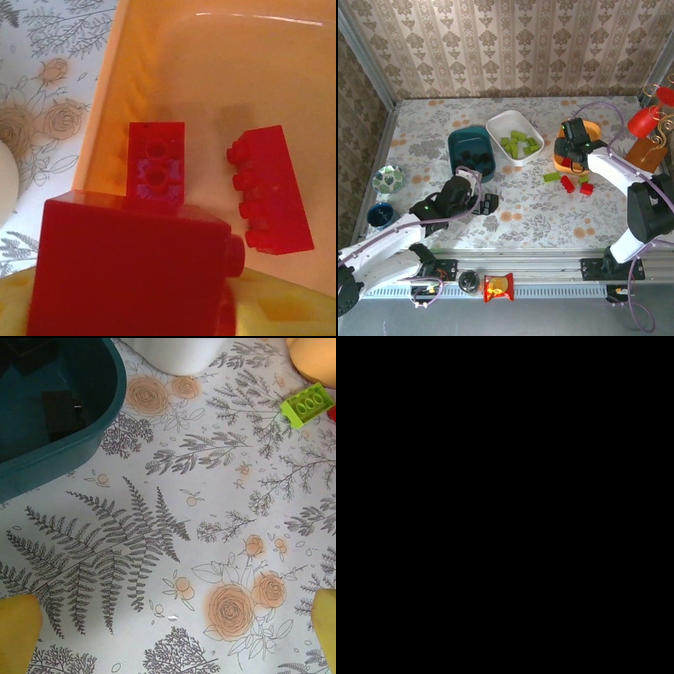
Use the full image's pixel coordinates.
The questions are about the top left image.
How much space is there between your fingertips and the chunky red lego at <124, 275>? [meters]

0.028 metres.

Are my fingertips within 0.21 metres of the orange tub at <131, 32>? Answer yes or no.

Yes.

